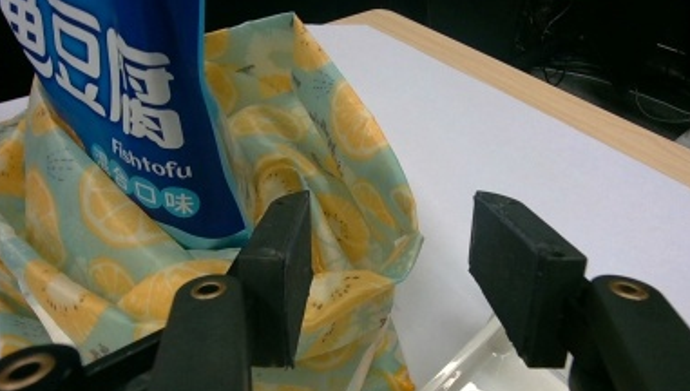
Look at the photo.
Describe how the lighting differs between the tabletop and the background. The tabletop is fairly well lit, while the background behind it is very dark.
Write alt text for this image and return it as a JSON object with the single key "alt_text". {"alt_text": "Black gripper fingers in front of a blue Fishtofu package nestled in crumpled fruit-print material on a white table."}
how far the bag located at (337,134) from pixel (113,333)
I need it in mm. 127 millimetres
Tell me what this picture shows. A black two-fingered gripper is held open over a white tabletop with a wood-colored edge, near a blue snack package labeled "Fishtofu" that sits in a crumpled, citrus-patterned material, with part of a clear plastic item at the bottom.
